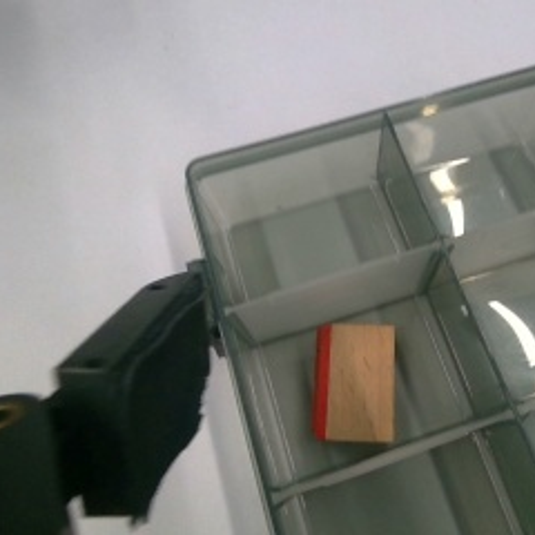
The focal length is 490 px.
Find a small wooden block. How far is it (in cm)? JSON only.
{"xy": [355, 382], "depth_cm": 14.7}
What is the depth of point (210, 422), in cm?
15.9
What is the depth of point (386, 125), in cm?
15.1
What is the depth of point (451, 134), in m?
0.17
